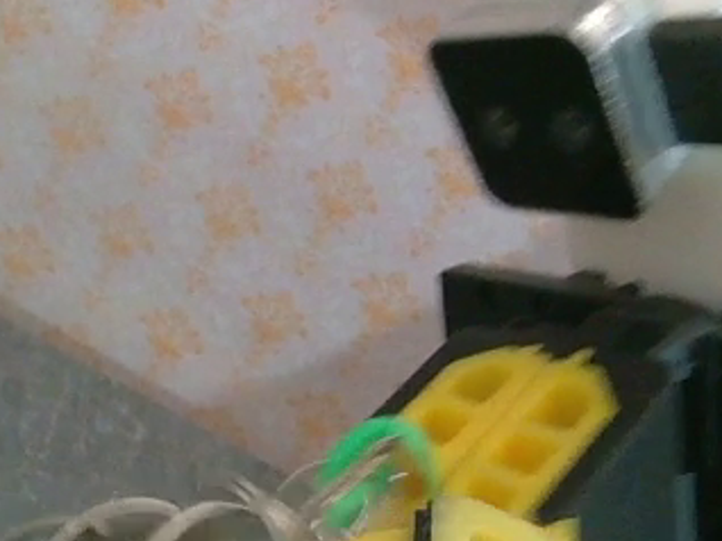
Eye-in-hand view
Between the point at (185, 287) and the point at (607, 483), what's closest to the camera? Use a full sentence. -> The point at (185, 287) and the point at (607, 483) differ in depth, and the closer of them is the point at (607, 483).
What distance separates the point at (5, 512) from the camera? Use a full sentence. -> The distance between the camera and the point at (5, 512) comes out to 58.4 cm.
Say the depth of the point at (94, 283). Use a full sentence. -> The image puts the point at (94, 283) at a depth of 76.3 cm.
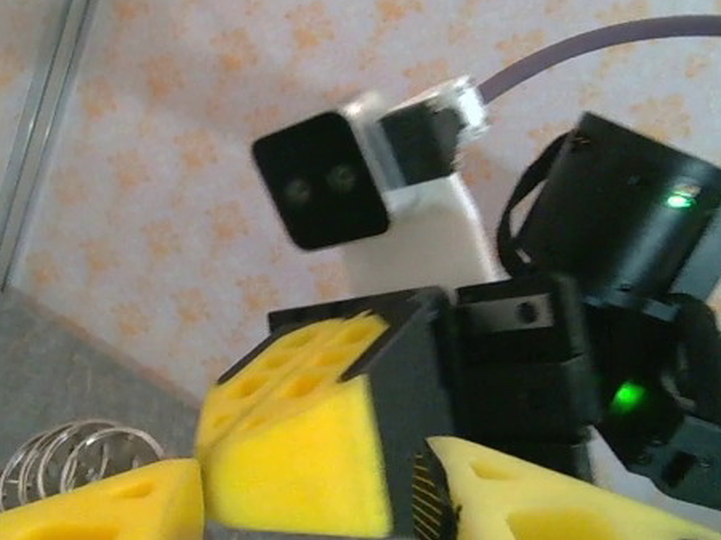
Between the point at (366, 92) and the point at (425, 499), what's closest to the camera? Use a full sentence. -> The point at (366, 92) and the point at (425, 499) differ in depth, and the closer of them is the point at (425, 499).
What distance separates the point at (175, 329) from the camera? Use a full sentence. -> The distance between the camera and the point at (175, 329) comes out to 79.9 cm.
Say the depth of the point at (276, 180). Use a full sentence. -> The image puts the point at (276, 180) at a depth of 20.0 cm.
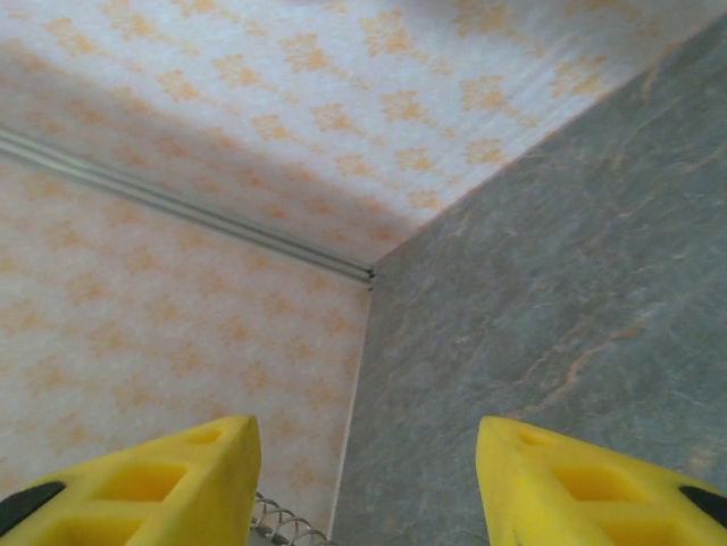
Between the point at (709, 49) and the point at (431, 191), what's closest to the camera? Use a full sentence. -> The point at (709, 49) and the point at (431, 191) differ in depth, and the closer of them is the point at (709, 49).
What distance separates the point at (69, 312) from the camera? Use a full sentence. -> The distance between the camera and the point at (69, 312) comes out to 69.4 cm.
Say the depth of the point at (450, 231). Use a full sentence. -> The image puts the point at (450, 231) at a depth of 65.2 cm.
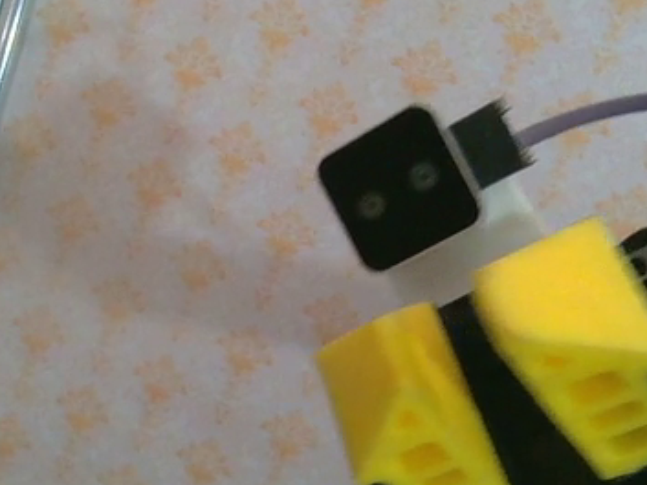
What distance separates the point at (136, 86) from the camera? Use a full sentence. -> The distance between the camera and the point at (136, 86) comes out to 71.7 cm.
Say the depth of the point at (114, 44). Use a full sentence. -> The image puts the point at (114, 44) at a depth of 71.9 cm.
